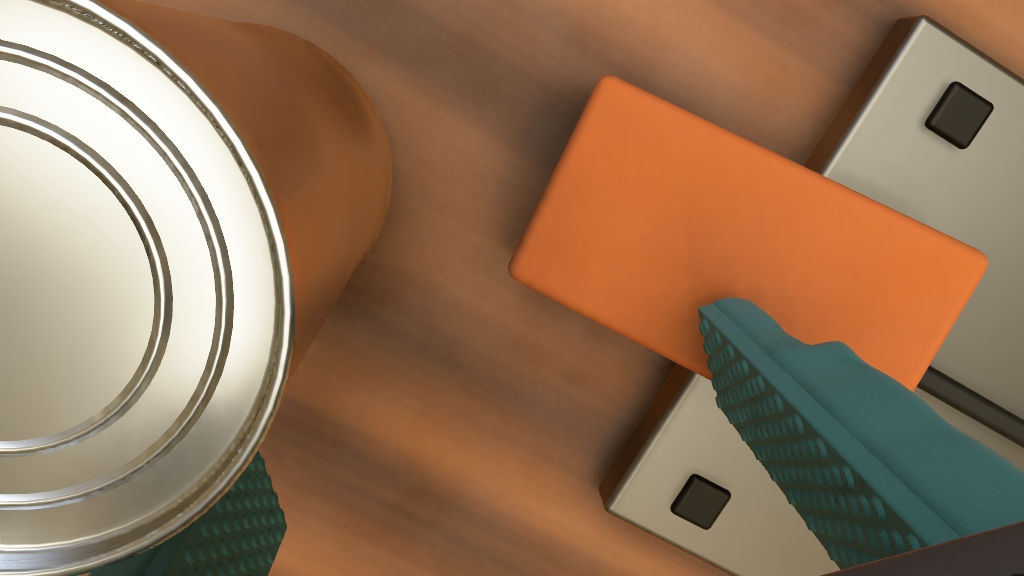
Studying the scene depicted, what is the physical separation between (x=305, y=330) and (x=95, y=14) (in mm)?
42

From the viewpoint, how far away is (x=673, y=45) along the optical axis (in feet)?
0.665

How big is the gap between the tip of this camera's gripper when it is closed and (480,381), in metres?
0.038

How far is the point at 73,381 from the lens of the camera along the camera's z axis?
0.096 m

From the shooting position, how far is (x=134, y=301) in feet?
0.307

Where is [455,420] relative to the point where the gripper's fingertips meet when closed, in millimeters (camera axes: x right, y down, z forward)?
(-10, 6, 40)

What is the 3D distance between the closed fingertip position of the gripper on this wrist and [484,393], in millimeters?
38

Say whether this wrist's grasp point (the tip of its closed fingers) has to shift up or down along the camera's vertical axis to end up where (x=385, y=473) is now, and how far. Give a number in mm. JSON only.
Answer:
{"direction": "down", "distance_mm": 21}

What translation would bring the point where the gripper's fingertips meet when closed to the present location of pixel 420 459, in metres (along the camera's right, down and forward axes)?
(-0.019, 0.017, 0.042)

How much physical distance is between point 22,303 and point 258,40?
66 millimetres

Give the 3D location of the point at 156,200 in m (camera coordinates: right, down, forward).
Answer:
(-0.038, -0.009, 0.091)

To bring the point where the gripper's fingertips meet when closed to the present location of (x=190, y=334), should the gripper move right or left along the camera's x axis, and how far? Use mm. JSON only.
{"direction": "left", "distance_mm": 31}

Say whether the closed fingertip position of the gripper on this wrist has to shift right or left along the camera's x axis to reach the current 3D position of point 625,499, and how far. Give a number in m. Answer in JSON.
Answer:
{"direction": "right", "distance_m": 0.034}

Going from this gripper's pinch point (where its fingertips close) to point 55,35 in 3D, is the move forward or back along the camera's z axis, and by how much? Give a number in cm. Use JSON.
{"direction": "back", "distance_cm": 9.7}

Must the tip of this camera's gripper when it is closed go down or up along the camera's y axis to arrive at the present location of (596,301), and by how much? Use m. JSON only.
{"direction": "up", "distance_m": 0.025}

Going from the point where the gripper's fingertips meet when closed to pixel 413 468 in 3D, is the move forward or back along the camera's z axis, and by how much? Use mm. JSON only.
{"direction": "forward", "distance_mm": 42}

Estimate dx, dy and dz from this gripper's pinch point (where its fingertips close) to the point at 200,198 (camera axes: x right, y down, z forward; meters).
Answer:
(-0.028, -0.038, -0.093)

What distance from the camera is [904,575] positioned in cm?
6.9

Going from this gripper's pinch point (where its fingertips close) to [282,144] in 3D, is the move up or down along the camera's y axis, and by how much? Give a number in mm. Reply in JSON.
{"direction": "up", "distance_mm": 45}
